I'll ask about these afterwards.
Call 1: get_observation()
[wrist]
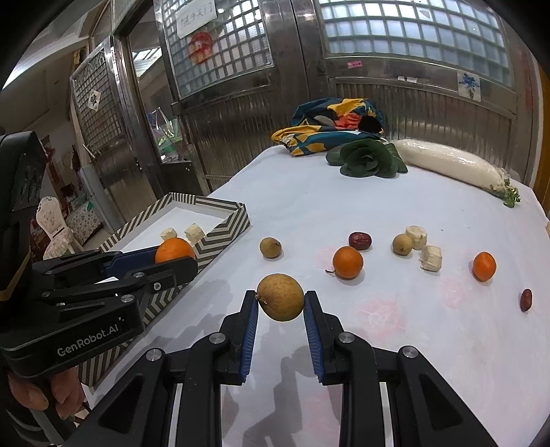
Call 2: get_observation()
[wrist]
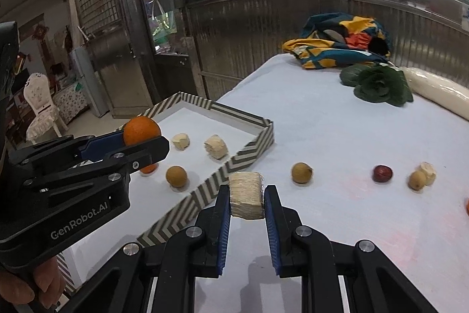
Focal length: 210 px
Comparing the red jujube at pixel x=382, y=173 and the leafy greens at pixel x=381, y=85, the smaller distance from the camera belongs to the red jujube.
